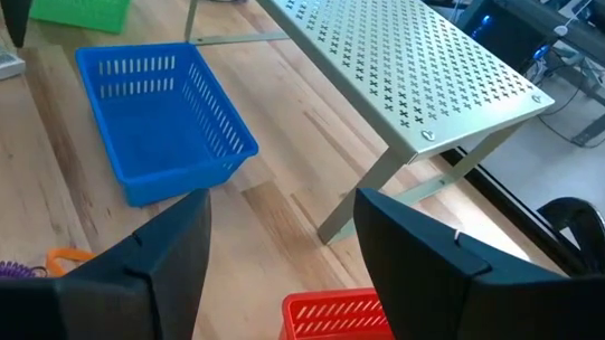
**How far left/right, up/down and in/out from the fingertips is the red basket @ (336, 315), in m? Digits only. Count right and up and forward as positive.**
[0.044, -0.145, 0.093]

**How far is the purple coil @ (6, 268) from the end of the gripper fingers, in m? Digits only.**
0.219

**distance left right from fingers to the blue basket @ (179, 142), in m? Digits only. Count right as positive.**
-0.085

